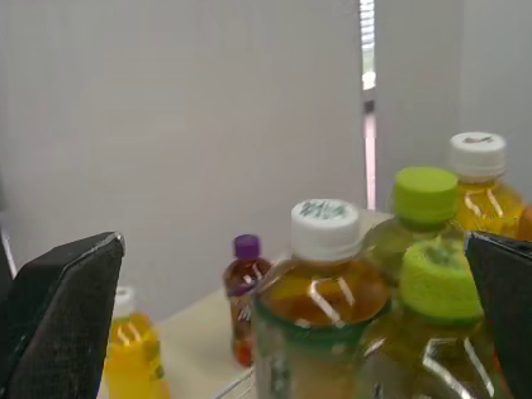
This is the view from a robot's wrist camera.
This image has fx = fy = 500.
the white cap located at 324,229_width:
2.9cm
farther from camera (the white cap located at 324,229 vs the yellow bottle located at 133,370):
the yellow bottle
